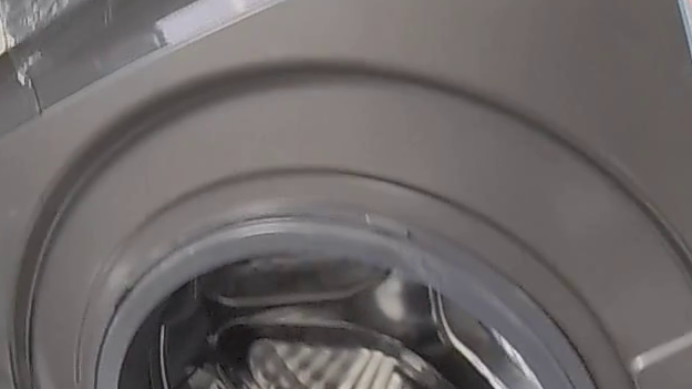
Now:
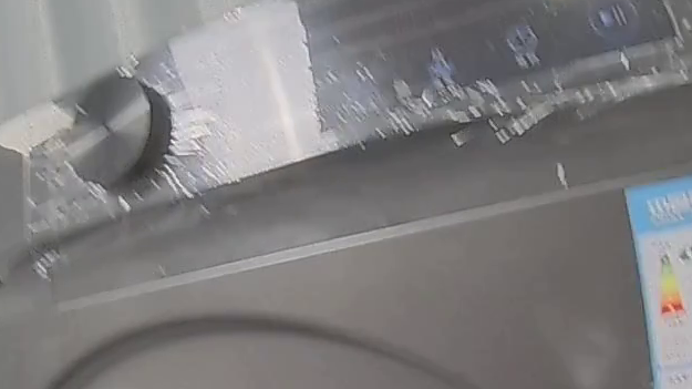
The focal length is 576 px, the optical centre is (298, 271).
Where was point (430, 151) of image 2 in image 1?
out of view
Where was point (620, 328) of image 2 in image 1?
[651, 22]
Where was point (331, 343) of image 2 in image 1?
[348, 81]
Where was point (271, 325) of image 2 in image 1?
[281, 74]
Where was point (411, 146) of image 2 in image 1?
out of view
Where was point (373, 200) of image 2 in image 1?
out of view
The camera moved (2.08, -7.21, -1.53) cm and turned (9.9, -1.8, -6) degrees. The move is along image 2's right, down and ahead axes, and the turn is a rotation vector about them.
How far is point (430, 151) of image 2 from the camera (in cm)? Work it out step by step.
Match in image 1: out of view, so can't triangulate
Depth by eye ~ 23.6 cm
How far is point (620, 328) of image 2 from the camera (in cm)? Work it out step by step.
Match in image 1: (651, 22)
Lens distortion: too large to triangulate
Depth by eye ~ 21.8 cm
